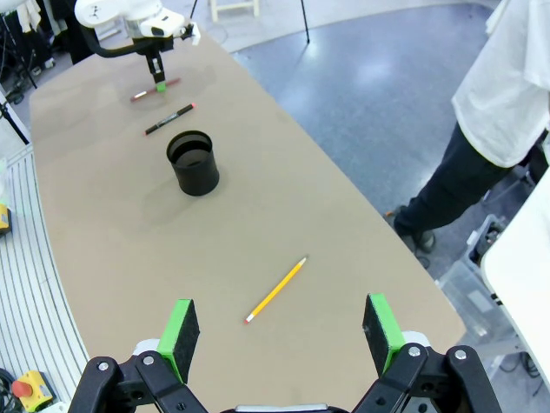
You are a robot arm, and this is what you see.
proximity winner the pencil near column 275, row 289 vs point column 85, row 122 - The pencil near column 275, row 289
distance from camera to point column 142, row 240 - 0.552 metres
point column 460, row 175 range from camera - 0.939 metres
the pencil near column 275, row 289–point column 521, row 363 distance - 1.745 metres
